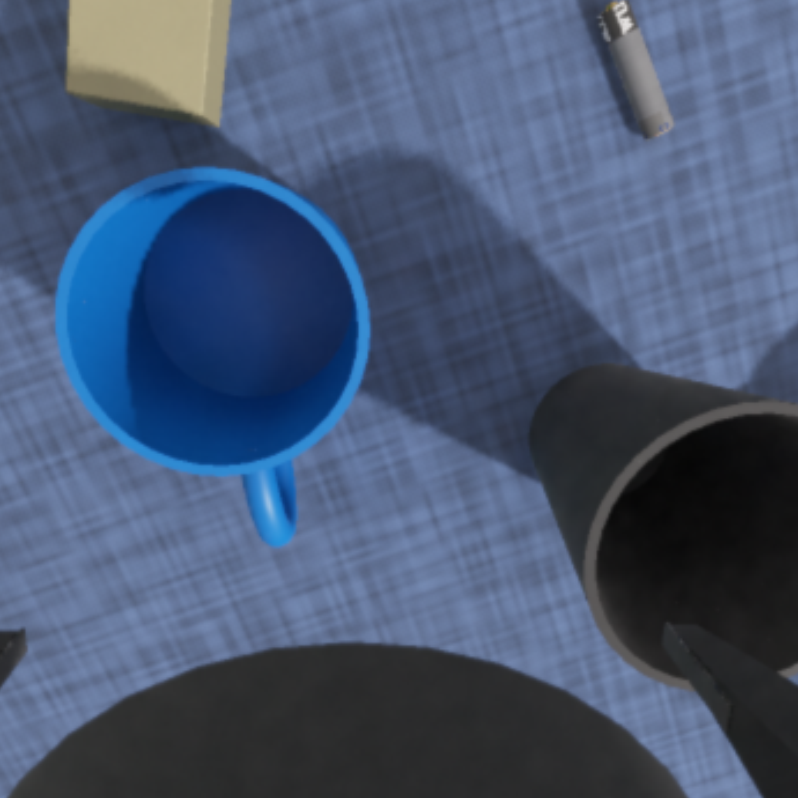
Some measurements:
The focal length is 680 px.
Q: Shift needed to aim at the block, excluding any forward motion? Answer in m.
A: left 0.057 metres, then up 0.117 metres
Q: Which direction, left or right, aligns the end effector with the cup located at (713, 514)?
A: right
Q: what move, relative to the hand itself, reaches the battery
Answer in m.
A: right 0.096 metres, then up 0.112 metres, then forward 0.148 metres
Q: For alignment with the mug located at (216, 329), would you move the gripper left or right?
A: left
